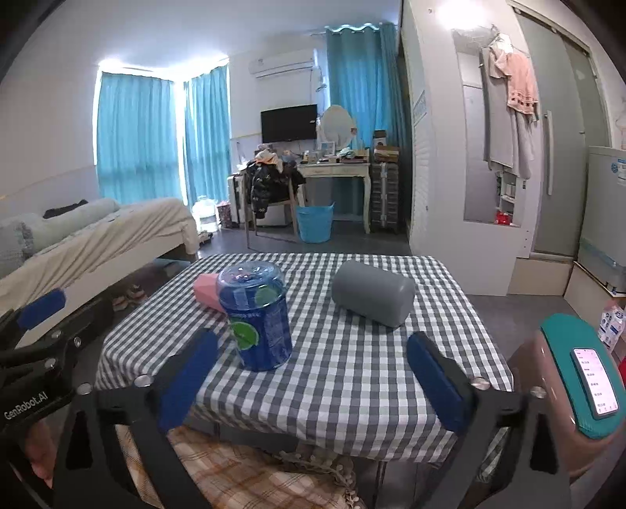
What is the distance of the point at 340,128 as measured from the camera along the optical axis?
94.52 inches

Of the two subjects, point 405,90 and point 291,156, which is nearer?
point 405,90

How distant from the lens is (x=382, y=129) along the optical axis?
7.678ft

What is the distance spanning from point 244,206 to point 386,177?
1.37 metres

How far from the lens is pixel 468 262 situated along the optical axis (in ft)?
3.82

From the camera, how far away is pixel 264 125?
2650 mm

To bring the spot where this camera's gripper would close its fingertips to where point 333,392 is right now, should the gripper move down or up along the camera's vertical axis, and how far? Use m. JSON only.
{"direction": "down", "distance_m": 0.095}

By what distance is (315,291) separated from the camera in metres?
0.41

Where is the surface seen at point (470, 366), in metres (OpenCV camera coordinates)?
(0.187, 0.122, 0.223)

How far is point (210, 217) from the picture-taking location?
287.2 cm

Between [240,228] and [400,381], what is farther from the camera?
[240,228]

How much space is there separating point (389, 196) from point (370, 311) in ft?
7.15

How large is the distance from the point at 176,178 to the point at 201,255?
1.99m

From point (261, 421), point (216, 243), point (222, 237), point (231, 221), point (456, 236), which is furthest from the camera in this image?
point (231, 221)

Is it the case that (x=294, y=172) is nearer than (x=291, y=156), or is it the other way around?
(x=294, y=172)

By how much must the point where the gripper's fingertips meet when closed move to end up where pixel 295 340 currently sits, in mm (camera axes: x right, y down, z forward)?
(-23, 63, 172)

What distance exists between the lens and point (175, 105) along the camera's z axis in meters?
2.75

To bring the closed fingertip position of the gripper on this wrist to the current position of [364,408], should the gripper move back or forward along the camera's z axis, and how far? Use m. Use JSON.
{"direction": "forward", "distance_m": 0.070}

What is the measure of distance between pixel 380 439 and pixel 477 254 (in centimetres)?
130.3

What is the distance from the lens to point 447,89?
83.3 centimetres

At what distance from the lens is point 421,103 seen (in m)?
1.20

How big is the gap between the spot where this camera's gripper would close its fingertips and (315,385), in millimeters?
138

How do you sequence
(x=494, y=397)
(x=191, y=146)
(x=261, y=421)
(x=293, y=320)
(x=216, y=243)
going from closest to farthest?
(x=494, y=397) < (x=261, y=421) < (x=293, y=320) < (x=216, y=243) < (x=191, y=146)

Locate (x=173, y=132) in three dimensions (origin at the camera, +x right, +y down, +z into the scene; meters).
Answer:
(-2.175, -2.040, 2.909)

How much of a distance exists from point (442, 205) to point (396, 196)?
1201mm

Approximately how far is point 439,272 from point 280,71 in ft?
10.16

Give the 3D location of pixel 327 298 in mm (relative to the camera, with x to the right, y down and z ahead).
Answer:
(23, 57, 393)
